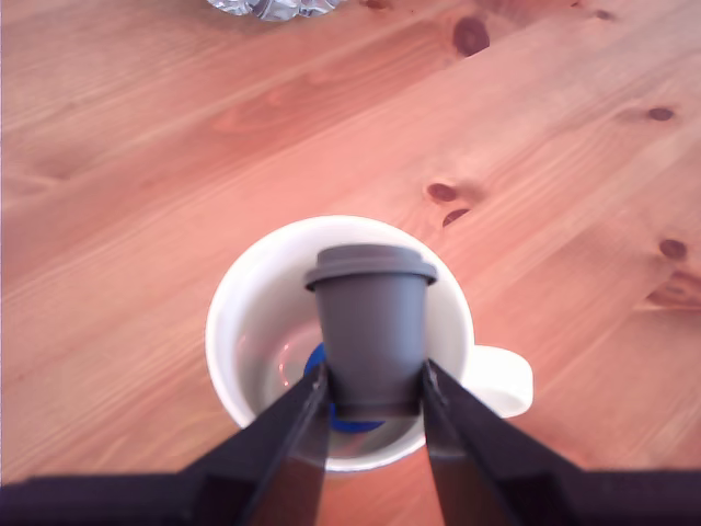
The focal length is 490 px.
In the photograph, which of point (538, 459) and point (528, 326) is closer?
point (538, 459)

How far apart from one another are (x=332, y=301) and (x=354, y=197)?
0.537ft

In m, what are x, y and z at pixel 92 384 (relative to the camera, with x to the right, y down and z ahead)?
(-0.113, 0.051, 0.216)

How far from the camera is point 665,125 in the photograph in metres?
0.318

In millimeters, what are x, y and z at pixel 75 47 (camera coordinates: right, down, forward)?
(-176, -139, 313)

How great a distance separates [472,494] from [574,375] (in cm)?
17.3

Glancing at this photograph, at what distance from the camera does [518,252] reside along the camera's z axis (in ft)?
0.864

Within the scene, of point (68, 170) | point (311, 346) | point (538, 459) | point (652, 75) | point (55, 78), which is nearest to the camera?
point (538, 459)

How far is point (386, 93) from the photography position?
12.31 inches

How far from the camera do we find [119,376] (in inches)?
8.58

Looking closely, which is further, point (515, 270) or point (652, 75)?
point (652, 75)

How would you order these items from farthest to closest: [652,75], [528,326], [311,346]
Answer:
[652,75] → [528,326] → [311,346]

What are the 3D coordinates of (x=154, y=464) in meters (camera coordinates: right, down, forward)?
(-0.081, 0.080, 0.202)

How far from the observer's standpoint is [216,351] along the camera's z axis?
147 millimetres

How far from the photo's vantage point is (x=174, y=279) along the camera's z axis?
0.241 metres

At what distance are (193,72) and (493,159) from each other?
192 millimetres

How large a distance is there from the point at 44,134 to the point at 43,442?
0.171 m

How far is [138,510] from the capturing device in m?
0.056

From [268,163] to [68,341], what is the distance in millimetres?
134

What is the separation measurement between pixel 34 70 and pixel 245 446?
0.316 metres

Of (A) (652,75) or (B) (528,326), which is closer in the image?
(B) (528,326)

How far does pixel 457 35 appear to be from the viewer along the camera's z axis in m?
0.345

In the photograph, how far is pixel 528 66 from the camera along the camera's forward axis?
335mm
